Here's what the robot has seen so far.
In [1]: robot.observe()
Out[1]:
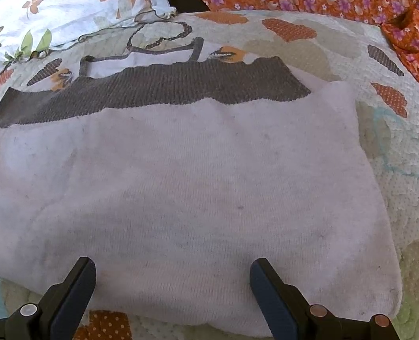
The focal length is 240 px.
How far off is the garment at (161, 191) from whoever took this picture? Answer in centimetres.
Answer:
13.7cm
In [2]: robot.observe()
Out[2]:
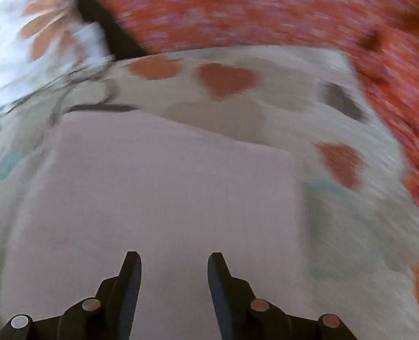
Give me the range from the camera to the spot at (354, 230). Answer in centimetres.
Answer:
19.4cm
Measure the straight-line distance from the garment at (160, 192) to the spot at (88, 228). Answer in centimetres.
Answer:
6.6cm
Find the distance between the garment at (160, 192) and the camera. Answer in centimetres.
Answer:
19.5cm
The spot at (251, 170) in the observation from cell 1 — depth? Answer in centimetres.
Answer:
15.2cm
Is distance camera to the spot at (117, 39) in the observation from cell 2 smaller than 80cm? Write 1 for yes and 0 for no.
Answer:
1
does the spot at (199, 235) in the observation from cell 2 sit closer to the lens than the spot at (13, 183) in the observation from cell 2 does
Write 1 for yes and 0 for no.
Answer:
1
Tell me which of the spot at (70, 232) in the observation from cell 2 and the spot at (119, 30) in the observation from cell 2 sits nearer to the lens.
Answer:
The spot at (70, 232) in the observation from cell 2
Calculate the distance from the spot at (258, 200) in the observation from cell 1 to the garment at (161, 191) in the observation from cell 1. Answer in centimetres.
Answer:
5.6cm
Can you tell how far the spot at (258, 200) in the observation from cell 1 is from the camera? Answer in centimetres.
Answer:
13.7cm
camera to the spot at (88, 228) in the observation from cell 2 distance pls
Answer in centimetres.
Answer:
17.0cm
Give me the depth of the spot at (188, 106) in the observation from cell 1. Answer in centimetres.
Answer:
19.1cm
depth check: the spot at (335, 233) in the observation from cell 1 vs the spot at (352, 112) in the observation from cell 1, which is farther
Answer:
The spot at (352, 112) in the observation from cell 1
